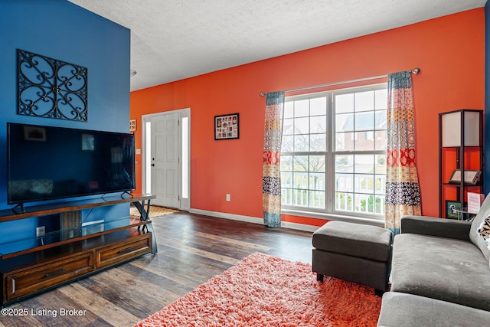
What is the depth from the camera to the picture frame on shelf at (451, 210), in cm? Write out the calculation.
Opposite edges: (453, 200), (453, 219)
Physical span across the view: about 19.7 cm
Apparent span = 219 - 200 = 19 px
Focal length: about 250 px
Depth = focal length * physical span / apparent span = 250 * 19.7 / 19 = 259.2 cm
